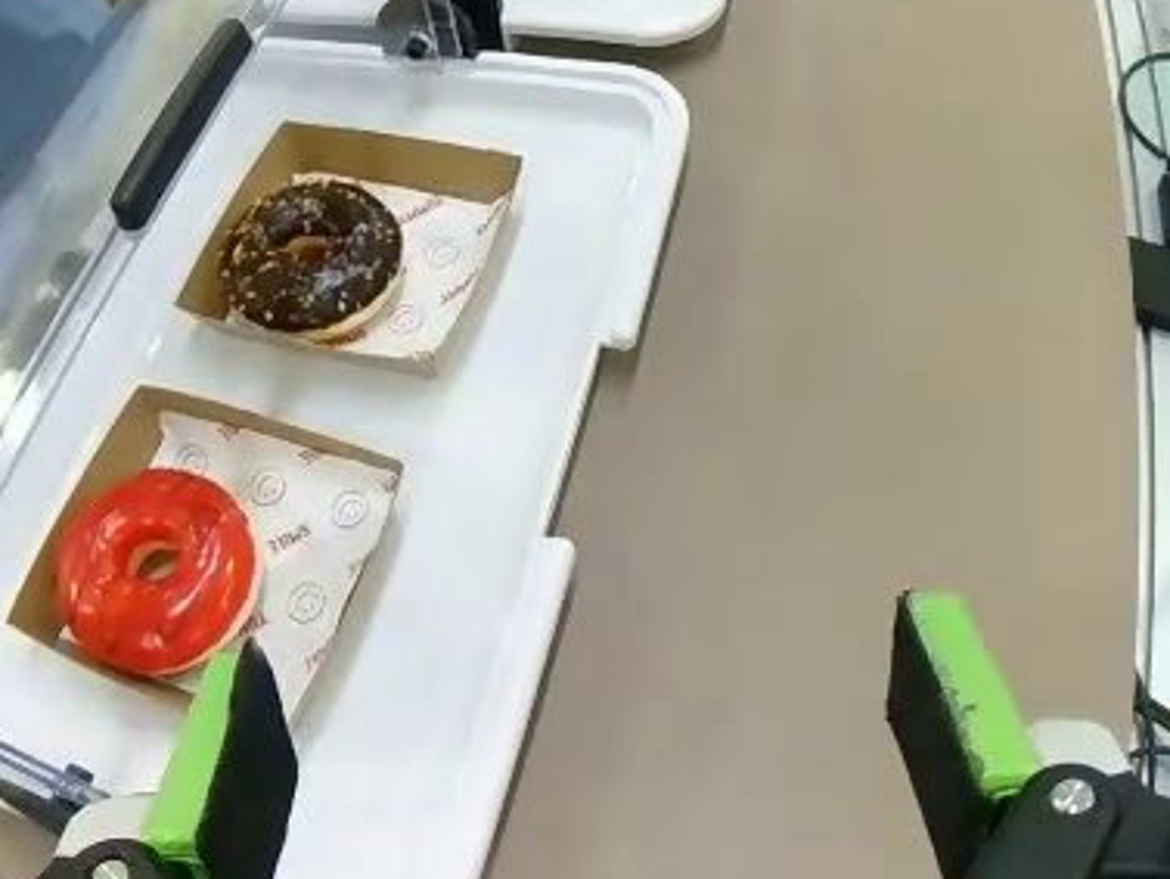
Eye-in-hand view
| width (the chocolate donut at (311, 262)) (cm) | 9.2 |
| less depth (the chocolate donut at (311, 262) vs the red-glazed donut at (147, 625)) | red-glazed donut |
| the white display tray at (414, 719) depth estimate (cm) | 43.2 |
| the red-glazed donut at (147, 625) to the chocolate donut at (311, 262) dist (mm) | 196 |
